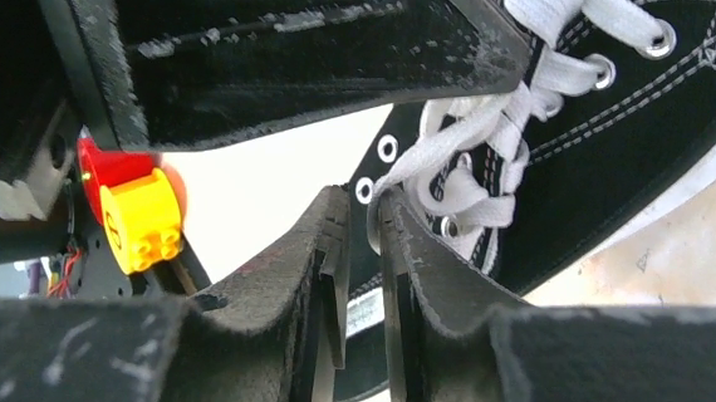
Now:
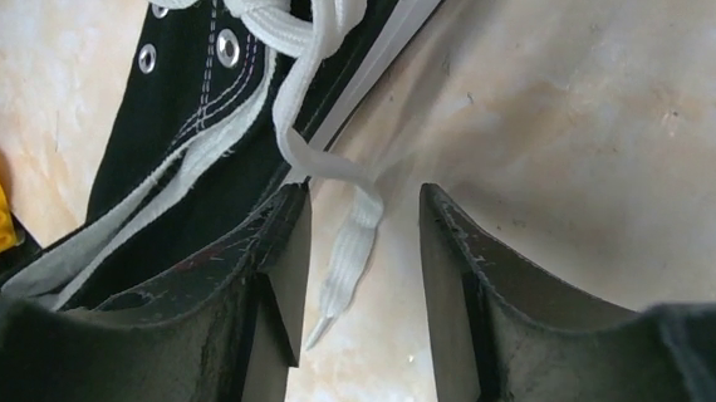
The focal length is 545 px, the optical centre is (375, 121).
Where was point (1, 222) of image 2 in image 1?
[174, 240]
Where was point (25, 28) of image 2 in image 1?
hidden
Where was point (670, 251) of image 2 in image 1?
out of view
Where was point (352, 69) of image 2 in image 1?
[563, 265]
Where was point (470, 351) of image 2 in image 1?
on the gripper
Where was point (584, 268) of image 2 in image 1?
out of view
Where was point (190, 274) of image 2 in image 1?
on the gripper
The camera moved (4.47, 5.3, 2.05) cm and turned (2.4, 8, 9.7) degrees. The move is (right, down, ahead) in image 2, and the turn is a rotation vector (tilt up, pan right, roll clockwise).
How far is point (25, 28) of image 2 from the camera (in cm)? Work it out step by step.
Same point in image 1: hidden, so can't triangulate
Depth by eye ≈ 25.7 cm
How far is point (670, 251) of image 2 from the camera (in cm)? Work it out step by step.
Same point in image 1: out of view, so can't triangulate
Depth by eye ≈ 12.7 cm
